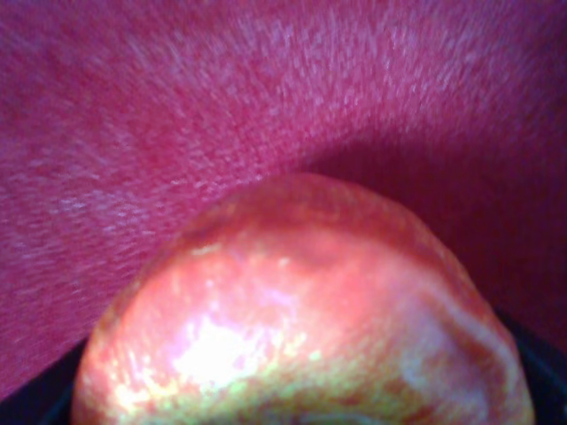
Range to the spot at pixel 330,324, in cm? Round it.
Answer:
Roughly 7 centimetres
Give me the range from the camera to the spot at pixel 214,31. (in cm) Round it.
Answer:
Roughly 15 centimetres
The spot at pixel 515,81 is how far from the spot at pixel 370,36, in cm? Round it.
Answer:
Roughly 4 centimetres
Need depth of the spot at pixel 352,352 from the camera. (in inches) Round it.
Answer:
Roughly 3 inches
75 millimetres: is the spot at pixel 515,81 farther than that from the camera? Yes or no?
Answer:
Yes
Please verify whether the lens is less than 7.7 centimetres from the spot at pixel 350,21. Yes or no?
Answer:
No
